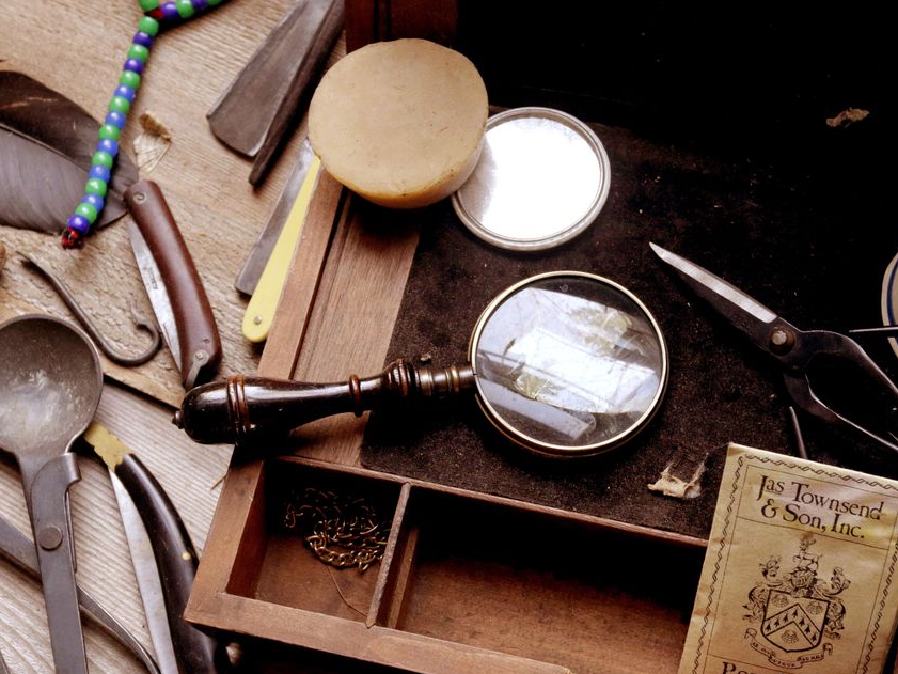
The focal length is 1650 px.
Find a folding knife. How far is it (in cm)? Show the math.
Location: (173, 285)
Edges: (137, 183), (204, 380)
Size in the image = √((204 - 137)² + (380 - 183)²) = 208 px
True size ≈ 8.5 cm
Distance = focal length × true size / size in the image = 1650 × 8.5 / 208 = 67.4 cm
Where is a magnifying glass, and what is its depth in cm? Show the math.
Location: (513, 371)
Edges: (174, 417), (666, 351)
Size in the image = √((666 - 174)² + (417 - 351)²) = 496 px
True size ≈ 18.7 cm
Distance = focal length × true size / size in the image = 1650 × 18.7 / 496 = 62.2 cm
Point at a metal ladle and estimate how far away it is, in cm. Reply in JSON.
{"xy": [38, 429], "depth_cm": 66.1}
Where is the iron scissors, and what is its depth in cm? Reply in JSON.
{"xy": [849, 351], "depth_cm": 60.1}
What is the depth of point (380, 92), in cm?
63.2
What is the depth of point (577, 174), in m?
0.65
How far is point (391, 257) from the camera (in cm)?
64.1
